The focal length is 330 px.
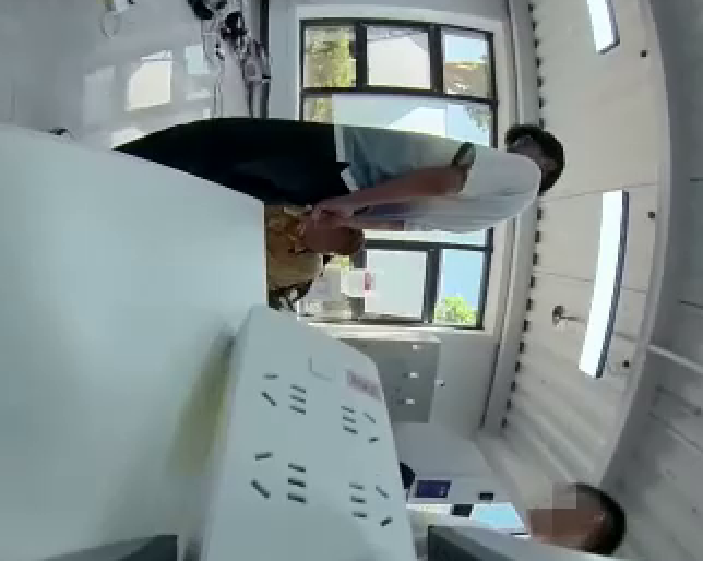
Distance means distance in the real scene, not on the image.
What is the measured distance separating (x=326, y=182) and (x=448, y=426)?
136.00 inches

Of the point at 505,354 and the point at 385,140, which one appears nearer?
the point at 385,140

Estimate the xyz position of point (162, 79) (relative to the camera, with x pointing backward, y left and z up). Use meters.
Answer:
(-1.422, 0.862, 1.037)

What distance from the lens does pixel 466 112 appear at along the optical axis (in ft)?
11.754

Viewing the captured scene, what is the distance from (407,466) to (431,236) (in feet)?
8.691

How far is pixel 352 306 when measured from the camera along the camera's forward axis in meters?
3.738

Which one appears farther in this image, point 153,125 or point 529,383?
point 529,383

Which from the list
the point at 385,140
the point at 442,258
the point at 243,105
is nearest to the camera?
the point at 385,140

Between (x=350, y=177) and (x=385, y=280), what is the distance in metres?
2.873

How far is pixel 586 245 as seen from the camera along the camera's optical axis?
2.596 meters

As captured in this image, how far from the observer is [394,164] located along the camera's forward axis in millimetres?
897

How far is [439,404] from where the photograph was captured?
3503 millimetres

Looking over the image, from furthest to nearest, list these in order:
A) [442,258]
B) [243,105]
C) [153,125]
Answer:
1. [442,258]
2. [243,105]
3. [153,125]

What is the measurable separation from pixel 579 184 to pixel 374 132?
2.641 metres

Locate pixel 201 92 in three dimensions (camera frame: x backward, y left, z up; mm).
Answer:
(-1884, 863, 1205)

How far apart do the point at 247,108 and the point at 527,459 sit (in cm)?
428.6

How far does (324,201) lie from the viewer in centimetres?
93.8

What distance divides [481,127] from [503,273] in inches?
62.97

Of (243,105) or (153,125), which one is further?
(243,105)

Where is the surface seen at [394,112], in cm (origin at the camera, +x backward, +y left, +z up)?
(-357.5, -47.5, 181.3)

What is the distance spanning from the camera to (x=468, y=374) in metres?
3.519

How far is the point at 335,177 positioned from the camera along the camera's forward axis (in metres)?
0.893

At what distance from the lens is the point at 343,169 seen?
88.2 cm
